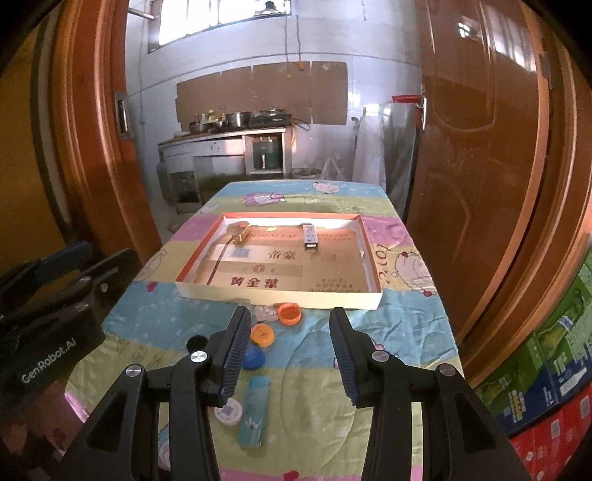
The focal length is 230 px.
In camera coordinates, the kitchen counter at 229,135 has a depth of 160.1 cm.
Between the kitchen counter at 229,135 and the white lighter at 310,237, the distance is 158.0 cm.
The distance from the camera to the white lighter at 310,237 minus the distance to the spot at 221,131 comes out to -119.5 cm.
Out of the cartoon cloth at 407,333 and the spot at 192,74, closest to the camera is the cartoon cloth at 407,333.
